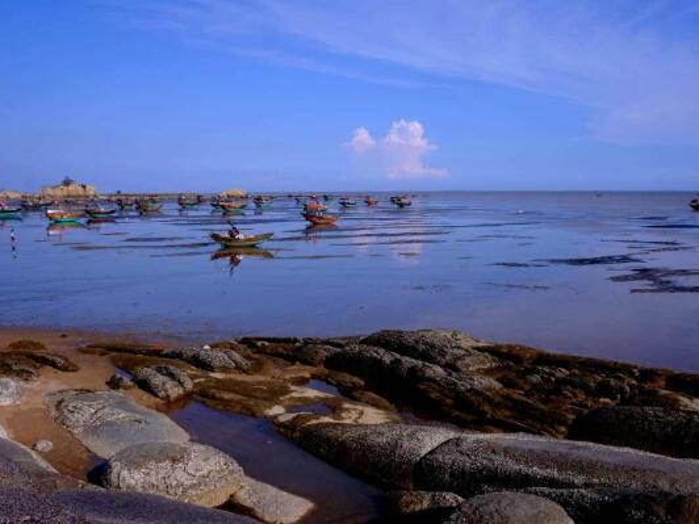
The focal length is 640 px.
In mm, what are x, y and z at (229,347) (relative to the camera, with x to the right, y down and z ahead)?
(-3258, 2317, 17384)

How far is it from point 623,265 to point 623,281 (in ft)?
20.5

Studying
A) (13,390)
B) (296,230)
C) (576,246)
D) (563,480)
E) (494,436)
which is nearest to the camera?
(563,480)

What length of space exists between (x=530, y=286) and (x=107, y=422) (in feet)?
69.4

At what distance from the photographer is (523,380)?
46.6ft

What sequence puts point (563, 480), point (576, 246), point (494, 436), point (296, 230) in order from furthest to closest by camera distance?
point (296, 230) > point (576, 246) > point (494, 436) > point (563, 480)

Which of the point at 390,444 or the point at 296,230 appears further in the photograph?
the point at 296,230

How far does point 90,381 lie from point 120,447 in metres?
4.17

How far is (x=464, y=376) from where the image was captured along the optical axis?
1383 cm

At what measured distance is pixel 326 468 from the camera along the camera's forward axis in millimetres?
10119

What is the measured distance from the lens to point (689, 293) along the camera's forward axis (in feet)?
85.8

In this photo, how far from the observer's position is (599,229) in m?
66.2

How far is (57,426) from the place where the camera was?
11.2 meters

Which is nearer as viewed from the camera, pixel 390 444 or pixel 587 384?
pixel 390 444

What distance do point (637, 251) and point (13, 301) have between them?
37.3m

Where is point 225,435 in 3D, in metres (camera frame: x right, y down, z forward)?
(-2.20, 3.08, 11.37)

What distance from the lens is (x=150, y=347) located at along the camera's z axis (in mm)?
17397

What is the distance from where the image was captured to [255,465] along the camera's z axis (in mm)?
10189

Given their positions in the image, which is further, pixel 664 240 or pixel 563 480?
pixel 664 240

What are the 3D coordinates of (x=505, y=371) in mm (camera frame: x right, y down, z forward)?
(3702, 2592, 15090)

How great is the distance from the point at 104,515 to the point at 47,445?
5038mm

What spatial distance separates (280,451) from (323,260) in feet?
92.8

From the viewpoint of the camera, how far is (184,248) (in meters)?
46.9
